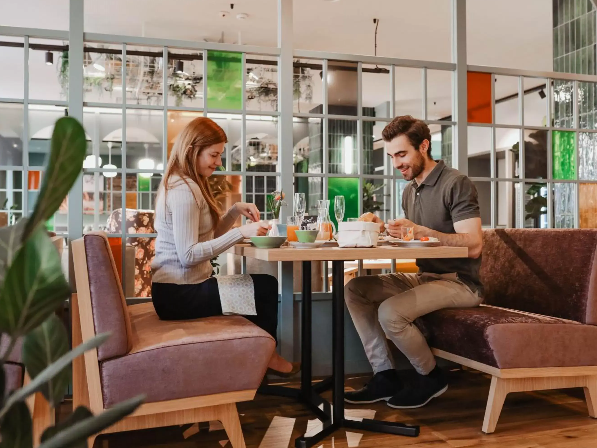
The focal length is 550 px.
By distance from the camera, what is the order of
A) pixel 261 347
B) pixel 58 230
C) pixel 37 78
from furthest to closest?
1. pixel 37 78
2. pixel 58 230
3. pixel 261 347

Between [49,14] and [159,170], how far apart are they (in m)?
3.54

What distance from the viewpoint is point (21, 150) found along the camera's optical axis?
9.08 ft

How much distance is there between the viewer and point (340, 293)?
2.22 m

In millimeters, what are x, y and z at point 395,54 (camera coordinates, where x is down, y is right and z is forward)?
(-2149, 1228, 6886)

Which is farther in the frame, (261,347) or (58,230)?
(58,230)

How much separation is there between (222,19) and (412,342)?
4.26m

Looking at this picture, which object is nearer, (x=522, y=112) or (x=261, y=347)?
(x=261, y=347)

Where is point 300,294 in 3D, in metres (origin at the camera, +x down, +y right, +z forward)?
(0.39, 0.01, 3.04)

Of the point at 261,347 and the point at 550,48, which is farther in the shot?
the point at 550,48

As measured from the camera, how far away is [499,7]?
533cm

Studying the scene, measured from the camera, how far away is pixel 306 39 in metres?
6.24

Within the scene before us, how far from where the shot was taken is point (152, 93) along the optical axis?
293cm

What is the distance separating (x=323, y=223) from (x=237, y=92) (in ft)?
3.53

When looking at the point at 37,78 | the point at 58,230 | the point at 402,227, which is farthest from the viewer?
the point at 37,78

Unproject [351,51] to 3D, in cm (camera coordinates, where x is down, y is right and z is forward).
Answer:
(-213, 66, 673)

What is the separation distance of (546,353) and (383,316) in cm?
69

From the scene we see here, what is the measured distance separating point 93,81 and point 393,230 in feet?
5.78

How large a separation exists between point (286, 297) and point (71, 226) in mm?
1166

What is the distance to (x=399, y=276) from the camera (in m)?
2.83

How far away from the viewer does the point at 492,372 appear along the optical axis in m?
2.24

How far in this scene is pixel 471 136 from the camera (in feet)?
35.1

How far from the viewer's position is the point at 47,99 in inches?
107
